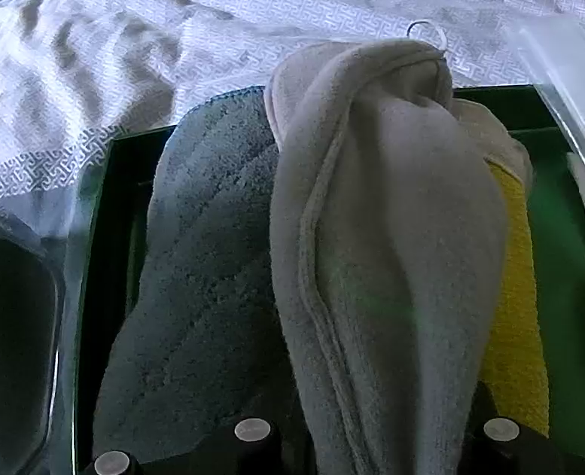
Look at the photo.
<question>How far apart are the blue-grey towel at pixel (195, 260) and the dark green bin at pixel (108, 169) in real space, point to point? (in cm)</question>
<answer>9.1 cm</answer>
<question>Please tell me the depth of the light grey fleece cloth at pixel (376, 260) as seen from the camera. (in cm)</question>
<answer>9.0 cm</answer>
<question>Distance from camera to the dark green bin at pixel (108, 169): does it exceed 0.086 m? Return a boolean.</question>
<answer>true</answer>
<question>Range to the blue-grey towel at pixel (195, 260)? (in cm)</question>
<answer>14.0 cm</answer>
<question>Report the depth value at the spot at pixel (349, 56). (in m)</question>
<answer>0.119 m</answer>
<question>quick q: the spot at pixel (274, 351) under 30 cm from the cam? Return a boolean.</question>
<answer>true</answer>
